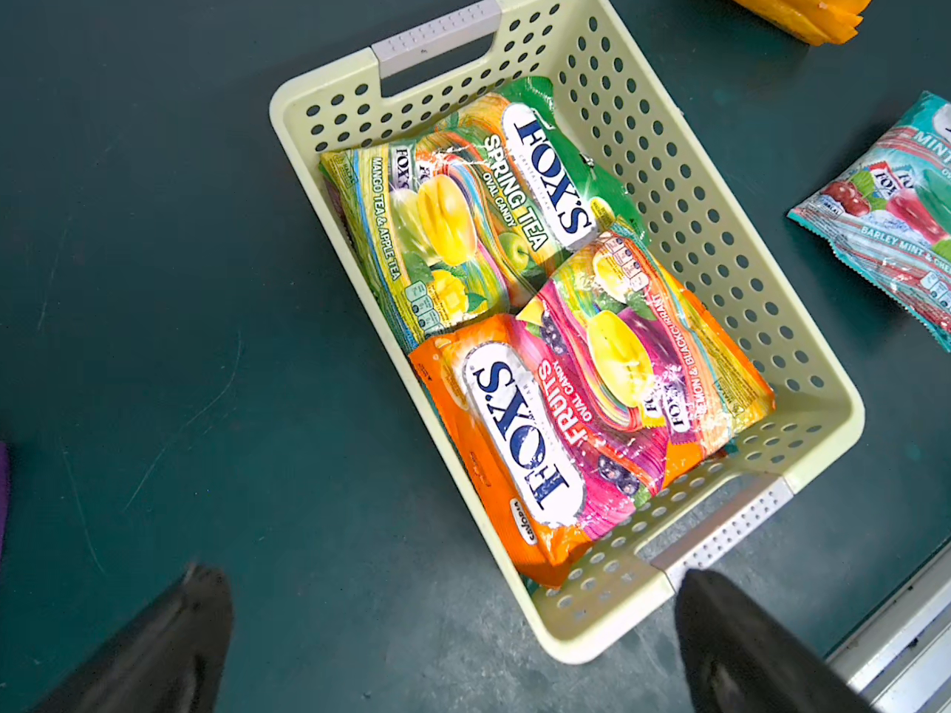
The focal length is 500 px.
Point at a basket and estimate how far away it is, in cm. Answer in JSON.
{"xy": [562, 37], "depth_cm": 32.6}
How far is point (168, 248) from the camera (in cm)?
30.5
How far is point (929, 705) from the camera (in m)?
0.32
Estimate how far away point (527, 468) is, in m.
0.25
